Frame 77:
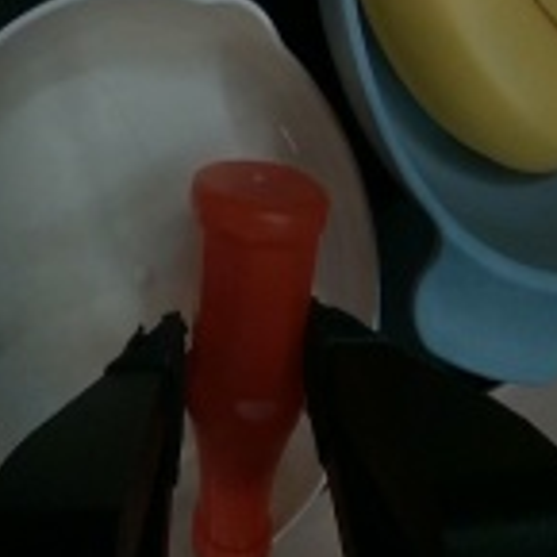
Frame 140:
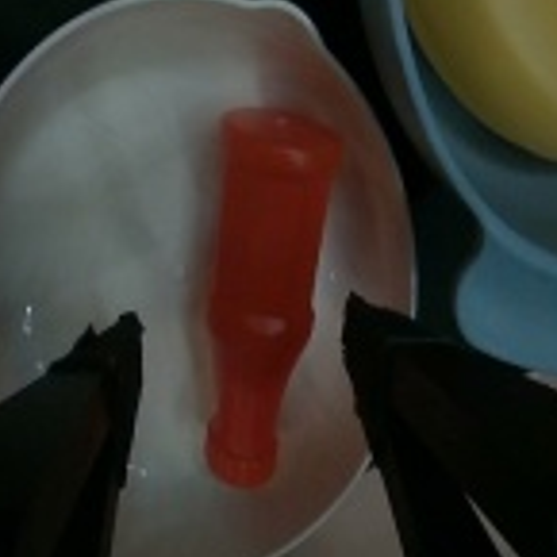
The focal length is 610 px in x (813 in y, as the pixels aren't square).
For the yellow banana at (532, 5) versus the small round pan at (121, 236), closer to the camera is the yellow banana.
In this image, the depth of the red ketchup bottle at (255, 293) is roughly 150 mm.
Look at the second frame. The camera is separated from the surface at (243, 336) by 152 mm.
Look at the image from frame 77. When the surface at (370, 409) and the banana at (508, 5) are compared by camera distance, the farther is the banana at (508, 5).
